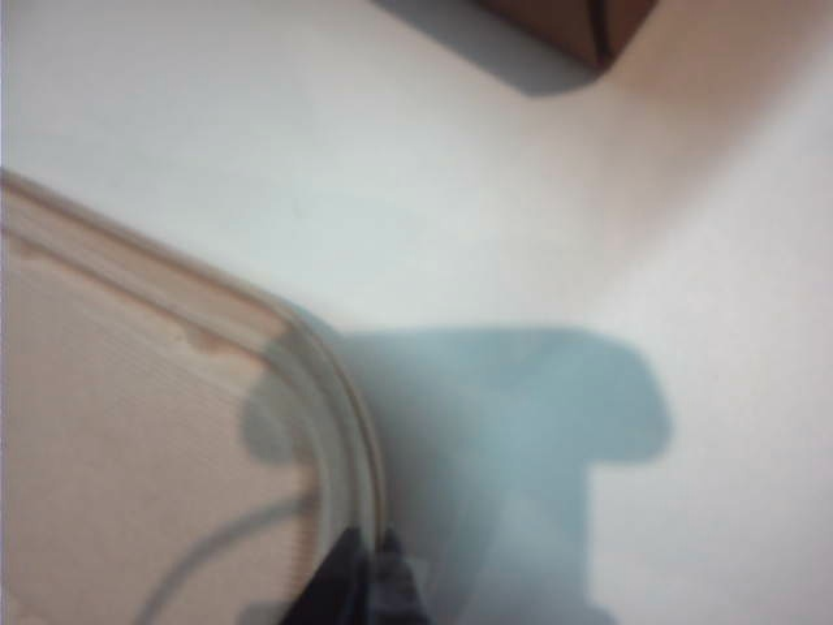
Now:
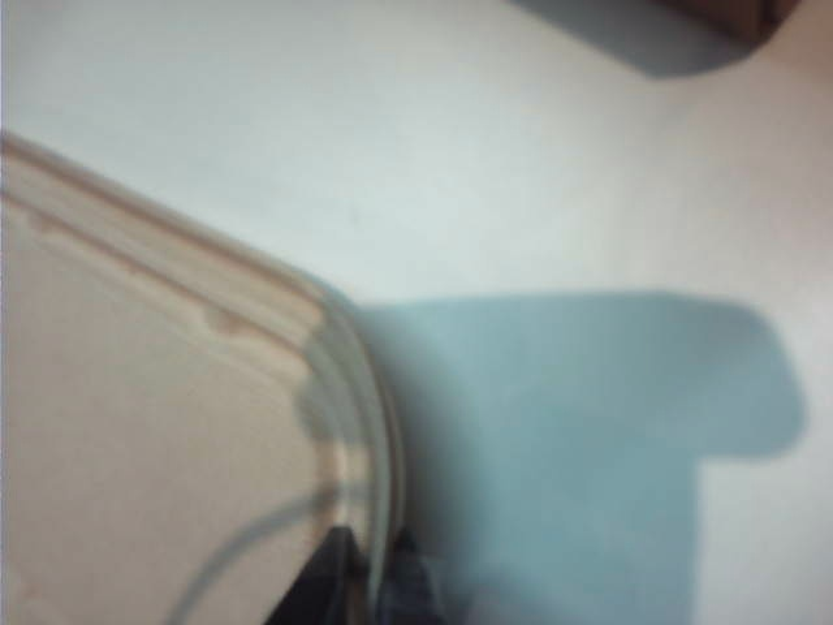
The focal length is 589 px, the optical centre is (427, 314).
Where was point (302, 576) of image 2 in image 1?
on the gripper
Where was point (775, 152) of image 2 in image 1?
[618, 156]
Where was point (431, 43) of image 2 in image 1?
[350, 65]
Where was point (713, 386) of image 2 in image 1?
[579, 338]
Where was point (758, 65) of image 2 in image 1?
[604, 88]
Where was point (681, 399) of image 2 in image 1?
[555, 350]
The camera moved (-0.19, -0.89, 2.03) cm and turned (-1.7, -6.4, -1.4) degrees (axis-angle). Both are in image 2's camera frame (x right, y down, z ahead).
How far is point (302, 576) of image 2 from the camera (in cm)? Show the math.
Same point in image 1: it moves with the camera, so can't triangulate
Depth by eye: about 8.3 cm
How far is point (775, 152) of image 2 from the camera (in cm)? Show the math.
Same point in image 1: (618, 156)
Lens distortion: small
Without the rotation = (618, 156) rotated by (1.7, 6.4, 1.4) degrees = (700, 135)
Disparity in x = 700 - 775 = -75 px
Pixels from centre = 700 - 427 = 273 px
Depth = (focal length * move right - pixels from centre * move ahead) / disparity = (589 * (-0.19) - 273 * 2.03) / (-75) = (-111.91 - 554.19) / (-75) = -666.1 / (-75) = 8.9 cm
